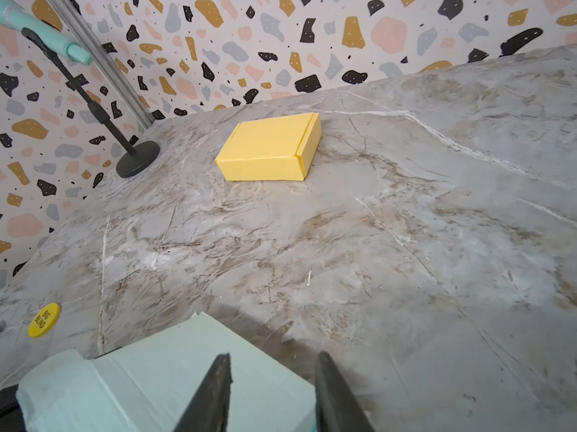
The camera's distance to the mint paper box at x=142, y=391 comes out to 179 mm.
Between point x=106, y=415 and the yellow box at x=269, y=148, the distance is 338 mm.
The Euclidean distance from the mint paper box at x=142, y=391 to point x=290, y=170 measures 299 mm.
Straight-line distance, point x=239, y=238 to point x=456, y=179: 274 mm.
